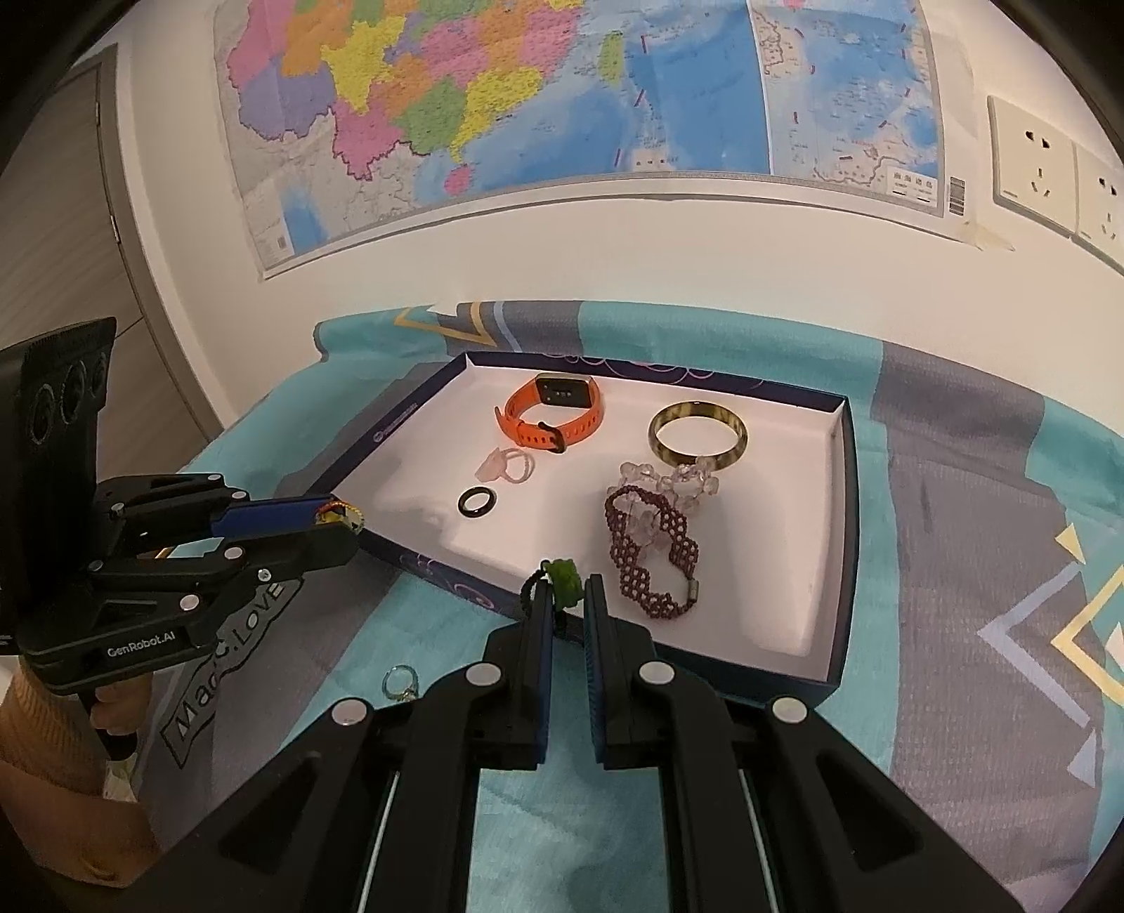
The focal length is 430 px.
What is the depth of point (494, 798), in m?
0.132
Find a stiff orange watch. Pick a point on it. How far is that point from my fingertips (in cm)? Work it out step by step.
Where the fingertips would meet: pixel (568, 603), depth ≈ 12.9 cm
Stiff orange watch: pixel (548, 388), depth ≈ 30.3 cm
Ahead = object depth − fingertip depth = 30.3 − 12.9 = 17.4 cm
Right of the fingertips ≈ -1.3 cm
Down from the fingertips ≈ -10.6 cm
Straight-line distance = √(ahead² + right² + down²) = √(17.4² + (-1.3)² + (-10.6)²) = 20.4 cm
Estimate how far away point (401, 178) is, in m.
0.345
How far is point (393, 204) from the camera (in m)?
0.372
